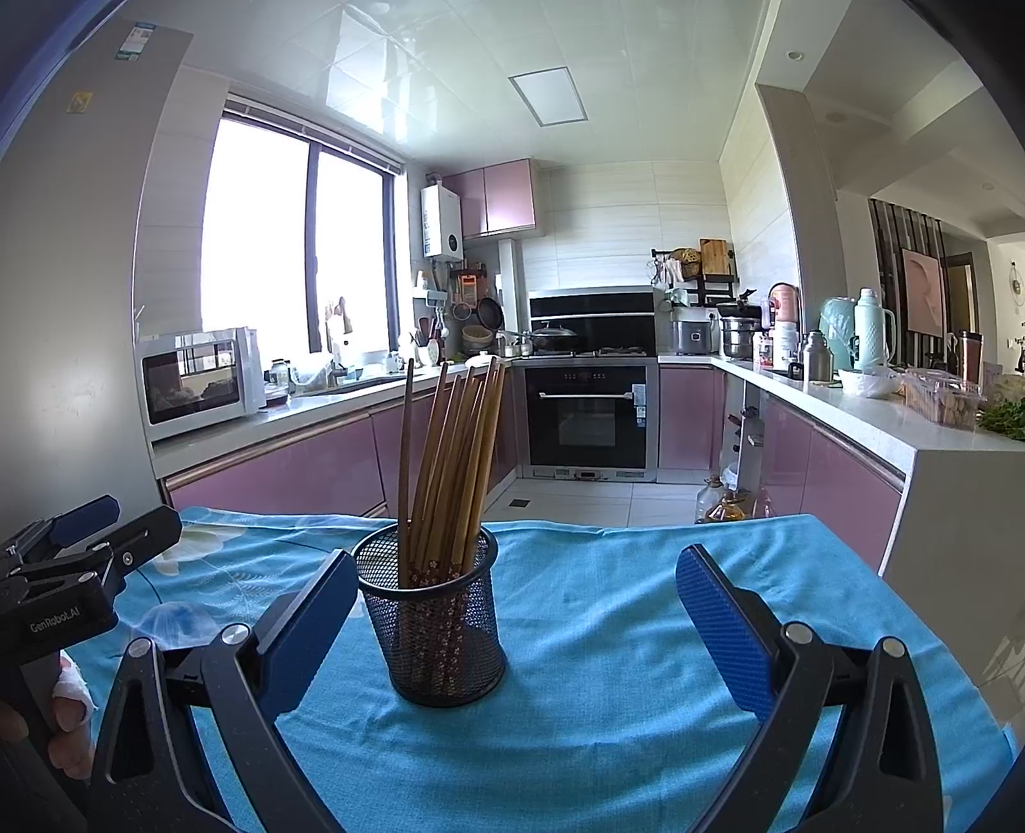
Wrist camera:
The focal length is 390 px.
Input: Would you mind estimating how wide the oven located at <592, 412> is in cm? Leave out the unit.
Output: 85.1
Input: What distance is the microwave located at <197, 380> from the camera at in cm? Leave out the unit.
Output: 77.3
Input: Nearer to camera: the oven located at <592, 412>, or the blue cloth located at <610, 724>?
Output: blue cloth
